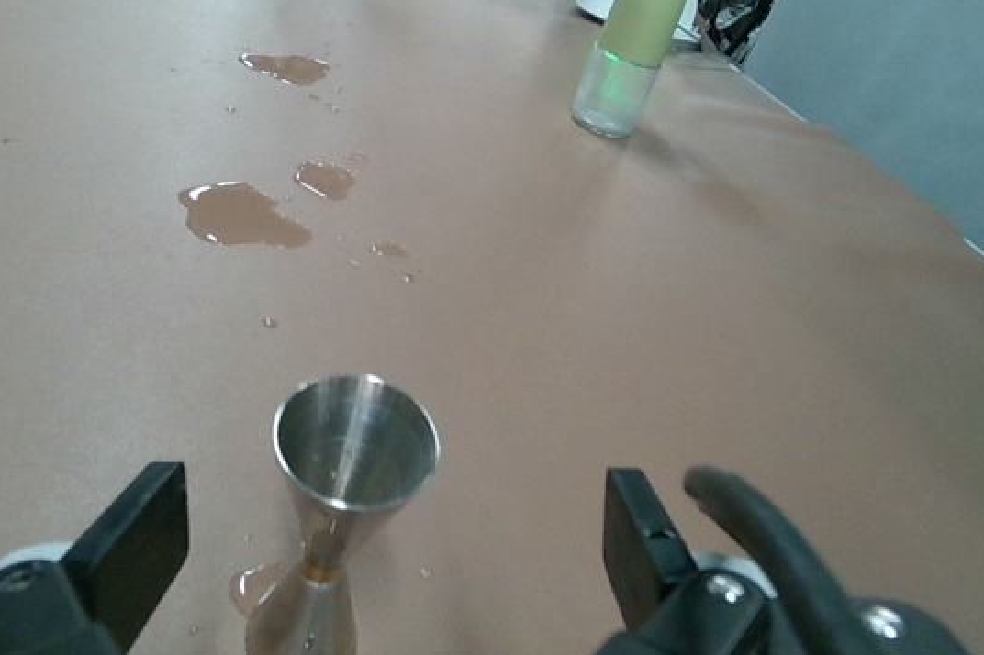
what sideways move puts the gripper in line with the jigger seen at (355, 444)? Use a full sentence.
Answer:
Seen from the wrist camera, the jigger seen at (355, 444) is offset from the fingertips by 1.7 cm to the left.
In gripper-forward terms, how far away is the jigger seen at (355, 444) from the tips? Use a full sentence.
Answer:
The approach depth from the fingertips to the jigger seen at (355, 444) is about 5.9 cm.
